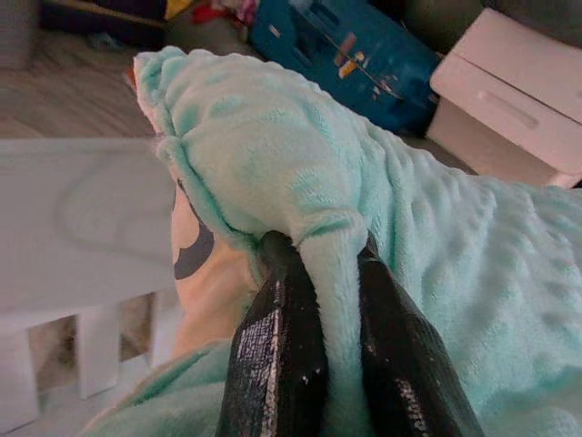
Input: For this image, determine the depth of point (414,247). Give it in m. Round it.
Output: It's about 0.12 metres away.
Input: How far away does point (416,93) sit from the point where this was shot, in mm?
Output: 845 millimetres.
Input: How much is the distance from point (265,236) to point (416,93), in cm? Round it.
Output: Approximately 85 centimetres.
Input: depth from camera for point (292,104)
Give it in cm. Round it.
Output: 12 centimetres, roughly.
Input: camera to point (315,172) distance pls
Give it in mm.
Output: 86 millimetres from the camera.
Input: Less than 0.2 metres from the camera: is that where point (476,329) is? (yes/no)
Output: yes
